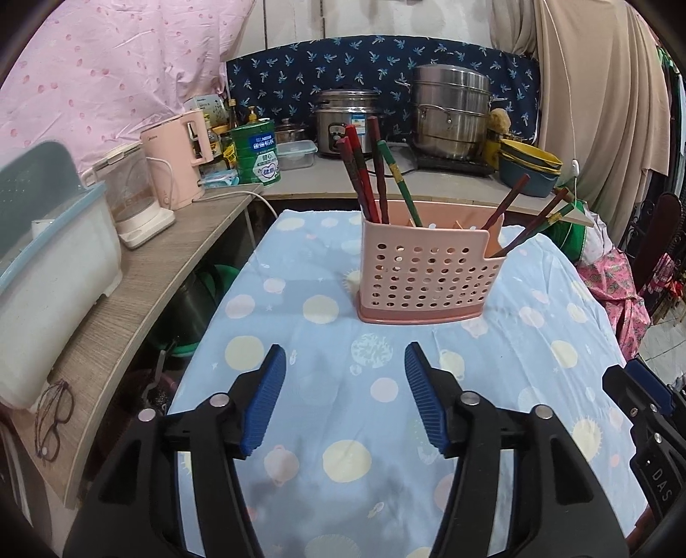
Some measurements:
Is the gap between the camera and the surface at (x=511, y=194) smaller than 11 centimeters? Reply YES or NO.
NO.
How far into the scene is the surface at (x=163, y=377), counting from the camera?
The estimated depth of the surface at (x=163, y=377) from the camera is 48.5 centimeters.
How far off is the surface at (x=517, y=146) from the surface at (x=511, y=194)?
The surface at (x=511, y=194) and the surface at (x=517, y=146) sit about 74.7 centimeters from each other.
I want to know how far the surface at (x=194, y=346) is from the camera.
The range from the camera to the surface at (x=194, y=346) is 52.5 centimeters.
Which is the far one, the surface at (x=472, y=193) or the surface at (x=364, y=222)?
Of the surface at (x=472, y=193) and the surface at (x=364, y=222), the one with the larger depth is the surface at (x=472, y=193).
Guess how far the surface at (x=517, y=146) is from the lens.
The estimated depth of the surface at (x=517, y=146) from the camera is 69.5 centimeters.
